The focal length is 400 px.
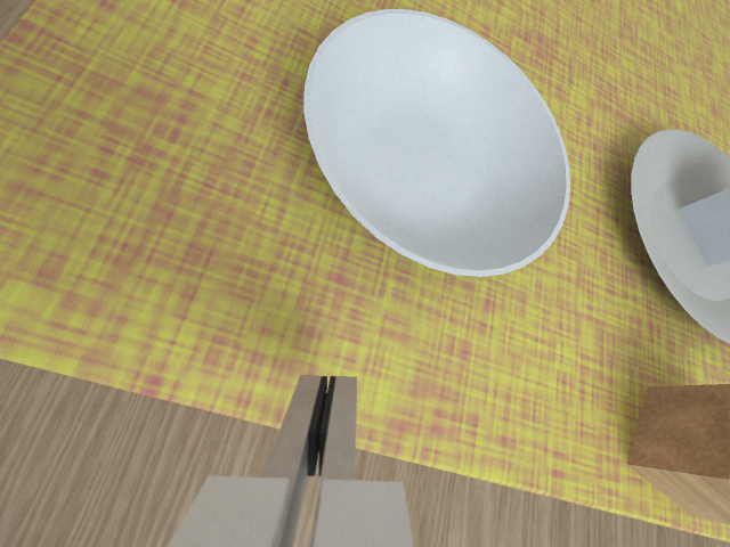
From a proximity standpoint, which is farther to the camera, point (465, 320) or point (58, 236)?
point (465, 320)

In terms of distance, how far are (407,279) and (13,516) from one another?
2.461 feet

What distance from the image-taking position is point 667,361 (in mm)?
274

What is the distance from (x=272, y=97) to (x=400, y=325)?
144mm

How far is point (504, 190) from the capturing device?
25.0cm

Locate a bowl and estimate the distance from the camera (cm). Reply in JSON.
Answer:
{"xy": [437, 143], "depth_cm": 25.2}

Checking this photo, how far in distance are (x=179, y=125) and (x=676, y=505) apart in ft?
1.157

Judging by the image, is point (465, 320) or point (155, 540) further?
point (155, 540)

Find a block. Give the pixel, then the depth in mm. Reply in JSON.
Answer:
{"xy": [687, 447], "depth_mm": 215}

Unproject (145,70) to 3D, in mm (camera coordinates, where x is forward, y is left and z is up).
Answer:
(203, 110, 102)

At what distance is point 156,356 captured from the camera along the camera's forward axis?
169 mm

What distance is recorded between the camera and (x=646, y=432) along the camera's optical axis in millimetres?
240

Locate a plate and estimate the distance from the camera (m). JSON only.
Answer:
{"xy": [666, 236], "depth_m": 0.307}

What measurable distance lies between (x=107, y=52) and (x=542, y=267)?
0.268 m

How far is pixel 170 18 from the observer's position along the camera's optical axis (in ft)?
0.710

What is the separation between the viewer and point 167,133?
0.648 feet

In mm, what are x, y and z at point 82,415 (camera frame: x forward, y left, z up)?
(661, 461, -232)

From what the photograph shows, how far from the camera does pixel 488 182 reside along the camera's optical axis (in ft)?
0.835

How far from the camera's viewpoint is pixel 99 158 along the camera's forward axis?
0.602ft

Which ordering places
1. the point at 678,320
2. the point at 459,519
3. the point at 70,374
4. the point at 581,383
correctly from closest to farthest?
the point at 70,374, the point at 581,383, the point at 678,320, the point at 459,519
